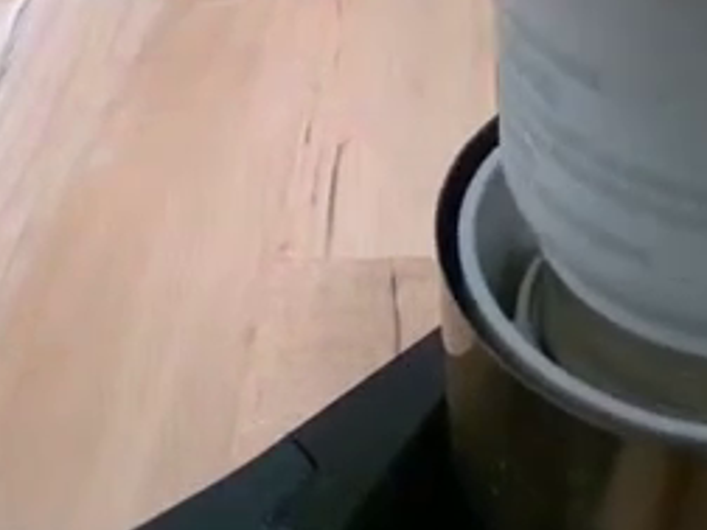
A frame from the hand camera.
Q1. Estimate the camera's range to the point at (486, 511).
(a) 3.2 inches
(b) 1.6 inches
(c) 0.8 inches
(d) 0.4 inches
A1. a

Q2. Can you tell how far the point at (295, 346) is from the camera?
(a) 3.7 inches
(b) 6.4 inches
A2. b

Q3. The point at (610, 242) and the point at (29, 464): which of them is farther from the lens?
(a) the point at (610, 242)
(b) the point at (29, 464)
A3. b

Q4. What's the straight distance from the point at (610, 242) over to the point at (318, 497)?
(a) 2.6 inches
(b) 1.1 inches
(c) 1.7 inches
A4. b

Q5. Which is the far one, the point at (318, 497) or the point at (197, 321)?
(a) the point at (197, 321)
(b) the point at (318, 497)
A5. a

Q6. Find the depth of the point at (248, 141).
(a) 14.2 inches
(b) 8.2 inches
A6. b

